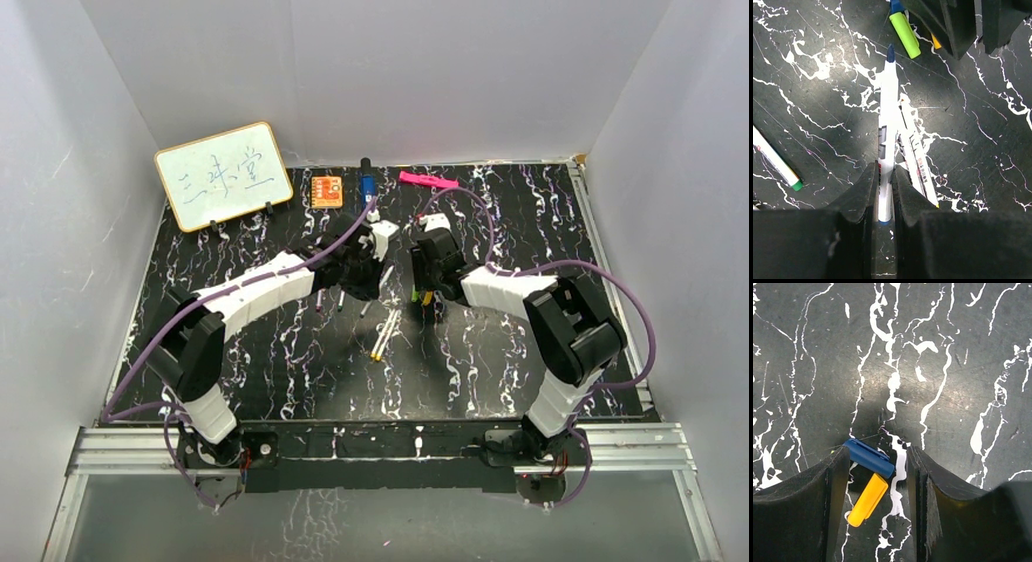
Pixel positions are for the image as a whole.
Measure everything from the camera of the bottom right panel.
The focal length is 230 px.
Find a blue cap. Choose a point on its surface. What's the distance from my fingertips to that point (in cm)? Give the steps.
Where the fingertips would meet: pixel (877, 450), depth ≈ 14.9 cm
Blue cap: pixel (869, 457), depth ≈ 16.5 cm
Ahead = object depth - fingertip depth = 16.5 - 14.9 = 1.6 cm
Right of the fingertips ≈ -0.7 cm
Down from the fingertips ≈ 0.7 cm
Distance = √(ahead² + right² + down²) = √(1.6² + (-0.7)² + 0.7²) = 1.9 cm
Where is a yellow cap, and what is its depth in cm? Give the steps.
Position in the image: (868, 499)
Edge pixels: (853, 526), (882, 477)
Apparent size = √((882 - 853)² + (526 - 477)²) = 57 px
True size ≈ 4.1 cm
Depth = focal length × true size / apparent size = 230 × 4.1 / 57 = 16.5 cm
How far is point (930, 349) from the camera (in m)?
0.165
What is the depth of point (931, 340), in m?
0.165
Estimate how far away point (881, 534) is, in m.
0.178
